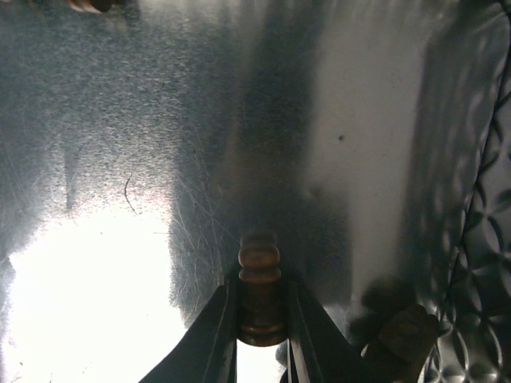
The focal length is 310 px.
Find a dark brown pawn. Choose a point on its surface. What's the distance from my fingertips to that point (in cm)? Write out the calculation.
Where the fingertips would meet: at (261, 301), depth ≈ 9.6 cm
Dark brown pawn: at (263, 322), depth ≈ 8.9 cm
Forward = object depth - fingertip depth = 8.9 - 9.6 = -0.7 cm
Right of the fingertips ≈ 0.1 cm
Down from the fingertips ≈ 0.4 cm
Distance = √(forward² + right² + down²) = √((-0.7)² + 0.1² + 0.4²) = 0.8 cm
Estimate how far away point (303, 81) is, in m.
0.08
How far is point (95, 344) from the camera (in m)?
0.10
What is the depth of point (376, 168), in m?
0.09
